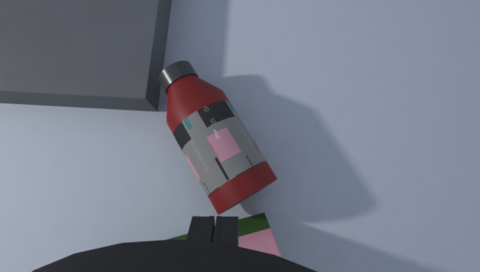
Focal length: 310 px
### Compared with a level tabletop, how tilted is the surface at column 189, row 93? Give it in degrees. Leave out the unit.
28

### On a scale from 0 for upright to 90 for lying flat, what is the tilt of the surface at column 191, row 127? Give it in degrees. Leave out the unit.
67

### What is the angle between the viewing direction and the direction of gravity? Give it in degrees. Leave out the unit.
13

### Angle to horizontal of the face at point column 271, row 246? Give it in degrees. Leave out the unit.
66

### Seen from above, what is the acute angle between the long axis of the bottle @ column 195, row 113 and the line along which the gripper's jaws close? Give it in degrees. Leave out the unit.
59

